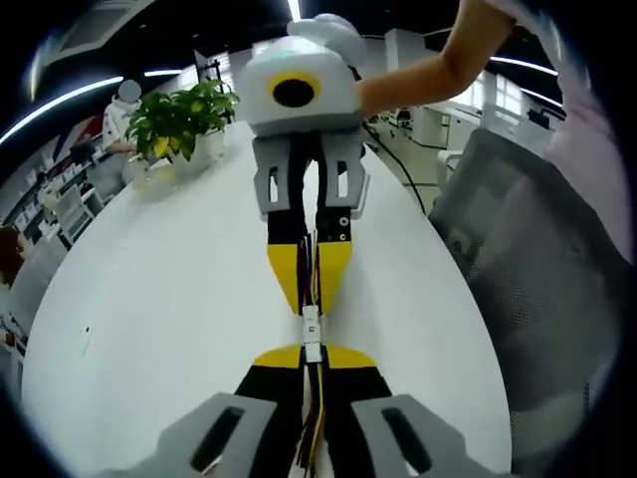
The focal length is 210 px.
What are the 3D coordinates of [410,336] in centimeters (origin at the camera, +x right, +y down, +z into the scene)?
(9.2, 8.7, 17.9)

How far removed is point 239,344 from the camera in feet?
0.61

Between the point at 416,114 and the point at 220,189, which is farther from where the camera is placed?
the point at 416,114

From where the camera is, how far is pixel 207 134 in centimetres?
51.3

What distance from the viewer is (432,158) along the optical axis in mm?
2682

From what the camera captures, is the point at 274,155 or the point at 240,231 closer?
the point at 274,155

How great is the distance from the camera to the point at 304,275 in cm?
14.5

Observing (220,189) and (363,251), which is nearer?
(363,251)

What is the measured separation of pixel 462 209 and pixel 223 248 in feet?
1.19

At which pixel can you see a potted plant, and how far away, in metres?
(184, 118), 0.433 metres

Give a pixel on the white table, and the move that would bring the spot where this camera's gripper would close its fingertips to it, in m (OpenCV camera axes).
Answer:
(149, 299), offset (-0.243, 0.026, 0.106)

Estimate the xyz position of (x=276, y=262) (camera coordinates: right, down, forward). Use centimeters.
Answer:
(-2.7, 1.0, 13.9)

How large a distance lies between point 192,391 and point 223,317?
0.10 m

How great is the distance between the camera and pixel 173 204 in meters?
0.44

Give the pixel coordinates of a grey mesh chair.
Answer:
(528,259)

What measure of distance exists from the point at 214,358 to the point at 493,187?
1.267 ft

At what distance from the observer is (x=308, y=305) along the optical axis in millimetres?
138

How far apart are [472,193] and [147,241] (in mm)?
588

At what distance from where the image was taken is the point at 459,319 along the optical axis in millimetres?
180

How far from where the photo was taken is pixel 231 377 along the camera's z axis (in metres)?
0.16
